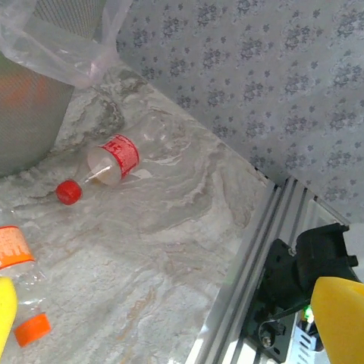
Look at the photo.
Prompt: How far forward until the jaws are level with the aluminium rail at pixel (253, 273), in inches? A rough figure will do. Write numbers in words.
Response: Twelve inches.

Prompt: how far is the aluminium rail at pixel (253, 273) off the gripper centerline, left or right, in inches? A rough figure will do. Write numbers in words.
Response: Right by six inches.

